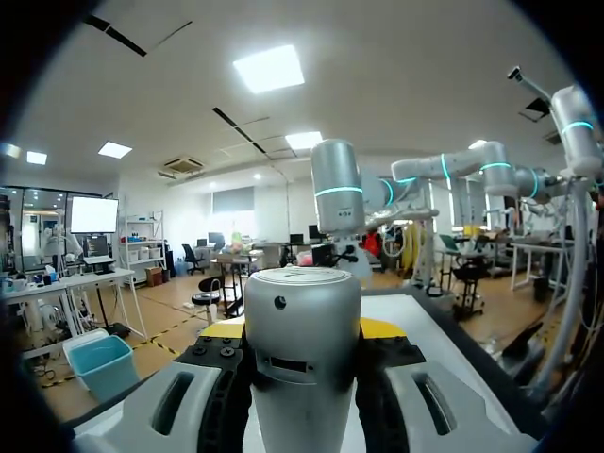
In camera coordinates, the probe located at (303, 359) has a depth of 0.2 feet.
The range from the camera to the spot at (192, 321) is 6.6 feet.
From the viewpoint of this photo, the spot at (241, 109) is 7.0 feet away.
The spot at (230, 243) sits 7.7 feet from the camera.
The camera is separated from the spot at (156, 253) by 12.4 feet.
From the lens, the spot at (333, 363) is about 0.2 feet away.
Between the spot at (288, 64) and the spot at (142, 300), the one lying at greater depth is the spot at (142, 300).
